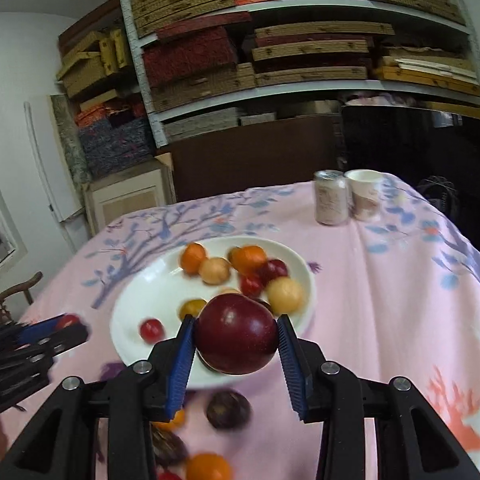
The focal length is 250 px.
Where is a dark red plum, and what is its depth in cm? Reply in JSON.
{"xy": [235, 336], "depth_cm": 10.2}
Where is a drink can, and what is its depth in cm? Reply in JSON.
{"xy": [330, 204], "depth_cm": 40.4}
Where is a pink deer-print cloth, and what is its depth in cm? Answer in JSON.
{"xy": [417, 306], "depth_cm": 22.5}
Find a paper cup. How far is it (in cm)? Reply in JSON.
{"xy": [365, 200], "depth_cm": 39.0}
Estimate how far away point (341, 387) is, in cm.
6.3
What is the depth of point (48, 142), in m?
1.03
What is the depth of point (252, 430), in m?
0.18
